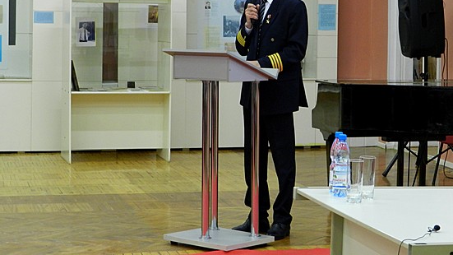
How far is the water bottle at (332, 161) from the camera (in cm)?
414.2
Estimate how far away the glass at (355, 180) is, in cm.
393.7
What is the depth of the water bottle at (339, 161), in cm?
408.4
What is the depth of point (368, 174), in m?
3.99
